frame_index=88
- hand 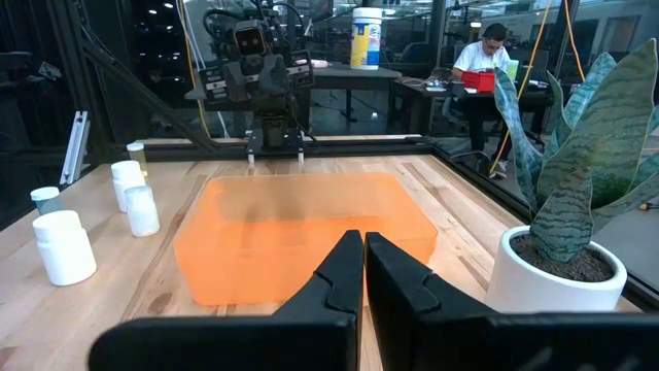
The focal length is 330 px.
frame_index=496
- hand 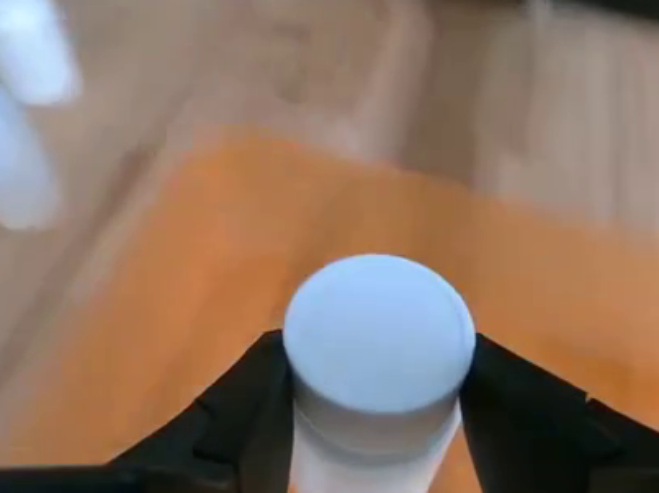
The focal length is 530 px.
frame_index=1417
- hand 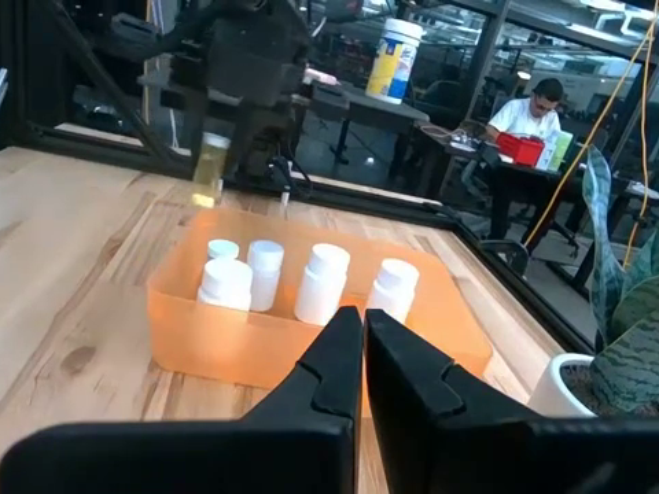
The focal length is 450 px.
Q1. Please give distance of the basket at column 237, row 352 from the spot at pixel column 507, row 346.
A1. My estimate is 0.308m.

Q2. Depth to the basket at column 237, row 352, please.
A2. 0.308m from the camera.

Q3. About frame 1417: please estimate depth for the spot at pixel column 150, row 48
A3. I'd say 0.303m.

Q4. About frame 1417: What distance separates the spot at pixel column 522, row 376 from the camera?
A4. Roughly 0.432m.

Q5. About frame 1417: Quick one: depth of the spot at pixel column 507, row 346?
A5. It's 0.478m away.

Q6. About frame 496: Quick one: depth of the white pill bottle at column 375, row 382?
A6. 0.087m.

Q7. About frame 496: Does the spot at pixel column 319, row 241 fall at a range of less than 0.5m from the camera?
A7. Yes.

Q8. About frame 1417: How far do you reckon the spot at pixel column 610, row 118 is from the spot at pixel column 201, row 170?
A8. Approximately 4.045m.

